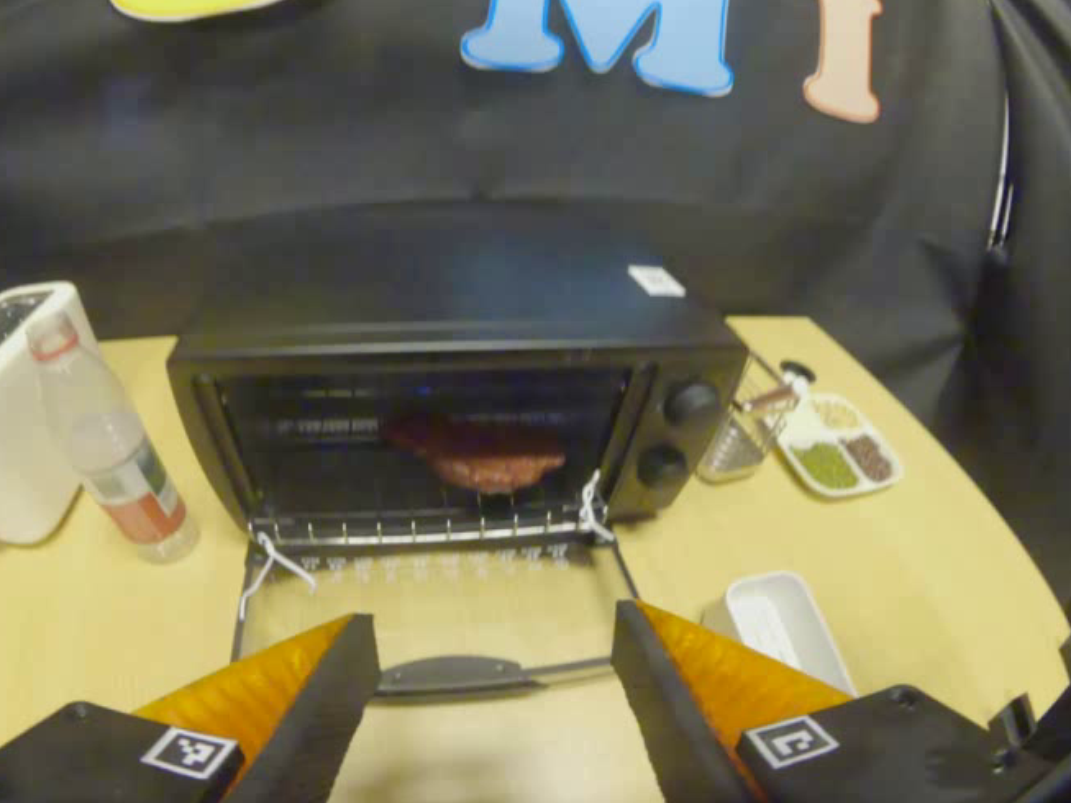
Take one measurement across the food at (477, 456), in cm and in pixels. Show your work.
Actual size ≈ 11.7 cm
Edges: (397, 446), (558, 466)
Apparent size = sqrt((558 - 397)^2 + (466 - 446)^2) = 162 px
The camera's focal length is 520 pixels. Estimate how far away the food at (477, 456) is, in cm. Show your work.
Depth = focal length * actual size / apparent size = 520 * 11.7 / 162 = 37.6 cm
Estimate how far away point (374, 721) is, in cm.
25.0
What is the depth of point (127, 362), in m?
0.551
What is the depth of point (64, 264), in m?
0.497
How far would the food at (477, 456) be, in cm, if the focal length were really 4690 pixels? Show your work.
Depth = focal length * actual size / apparent size = 4690 * 11.7 / 162 = 338.7 cm
